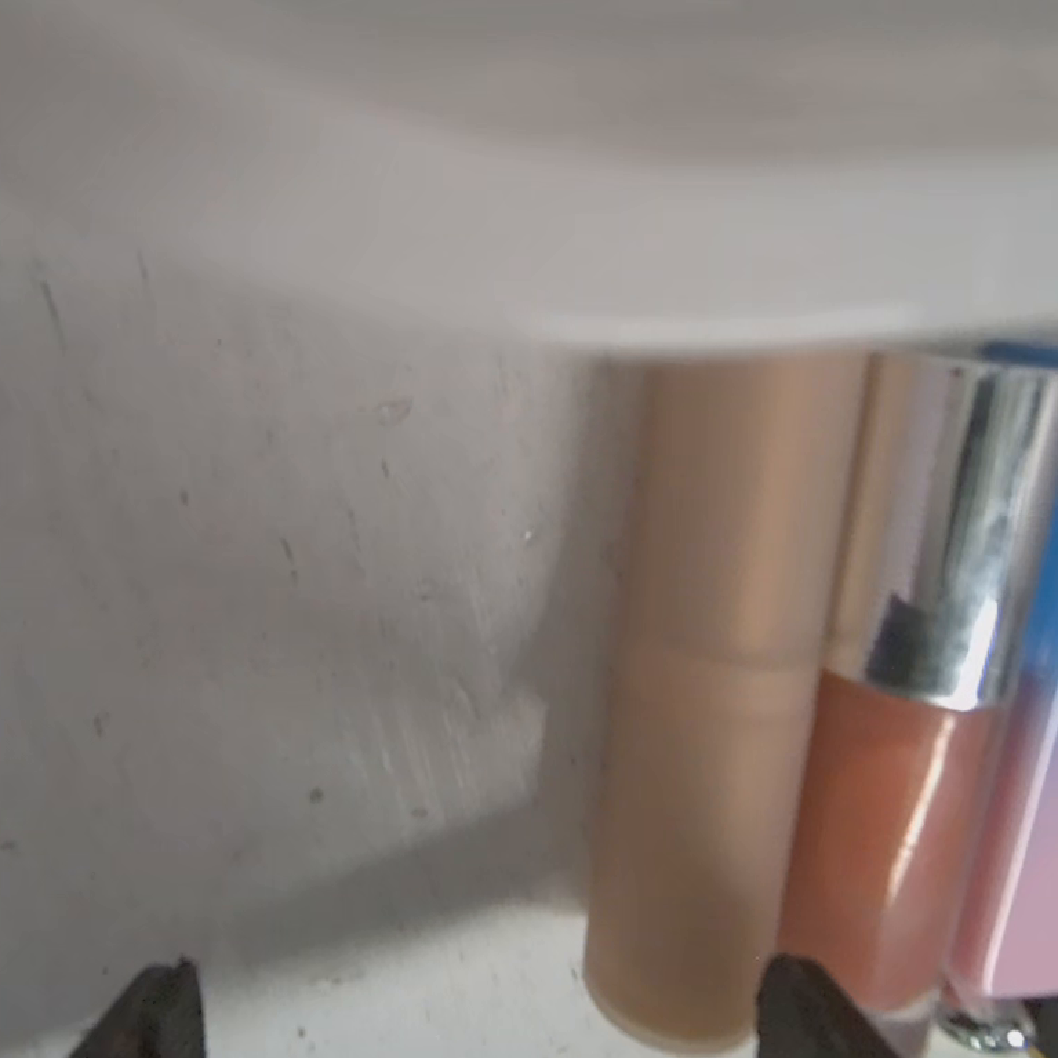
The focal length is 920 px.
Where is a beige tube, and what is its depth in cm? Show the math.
Location: (706, 690)
Edge pixels: (649, 1044), (758, 358)
Apparent span = sqrt((758 - 649)^2 + (1044 - 358)^2) = 695 px
Real span: about 7.2 cm
Distance = focal length * real span / apparent span = 920 * 7.2 / 695 = 9.5 cm
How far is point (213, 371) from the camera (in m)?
0.094
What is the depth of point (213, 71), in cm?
8.7
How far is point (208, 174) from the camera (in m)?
0.090
